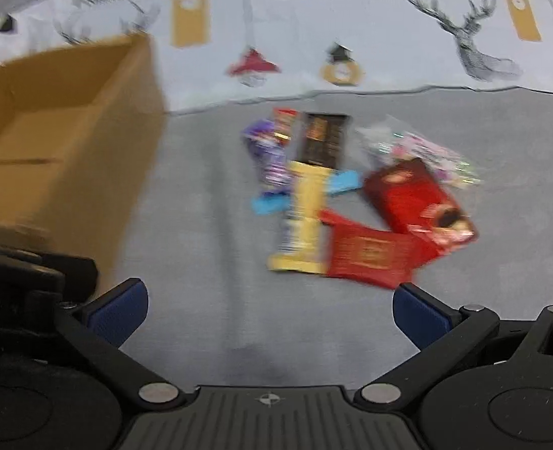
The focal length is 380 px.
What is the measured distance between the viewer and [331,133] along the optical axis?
0.44 m

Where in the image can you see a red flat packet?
[368,250]

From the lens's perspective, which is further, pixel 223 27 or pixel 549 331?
pixel 223 27

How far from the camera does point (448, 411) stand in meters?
0.05

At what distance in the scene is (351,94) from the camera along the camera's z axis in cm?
50.9

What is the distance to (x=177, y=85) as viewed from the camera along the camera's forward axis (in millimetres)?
550

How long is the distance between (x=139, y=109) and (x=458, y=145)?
0.39m

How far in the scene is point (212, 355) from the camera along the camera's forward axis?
29.0 cm

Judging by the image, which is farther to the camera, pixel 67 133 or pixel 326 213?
pixel 67 133

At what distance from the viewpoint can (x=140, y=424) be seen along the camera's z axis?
51mm

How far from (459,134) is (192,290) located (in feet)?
1.21

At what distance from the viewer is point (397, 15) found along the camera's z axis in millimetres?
534

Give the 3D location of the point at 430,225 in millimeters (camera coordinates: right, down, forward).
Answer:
(146, 2, 339)

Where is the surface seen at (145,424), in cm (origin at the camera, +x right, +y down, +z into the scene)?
(-2.0, 3.1, 5.1)

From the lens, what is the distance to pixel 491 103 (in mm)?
473

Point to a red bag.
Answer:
(418, 204)

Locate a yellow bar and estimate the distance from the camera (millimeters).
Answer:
(302, 225), 347 millimeters

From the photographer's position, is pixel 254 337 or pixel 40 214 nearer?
pixel 40 214

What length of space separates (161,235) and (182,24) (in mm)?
388

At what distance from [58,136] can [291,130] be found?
32.9 centimetres
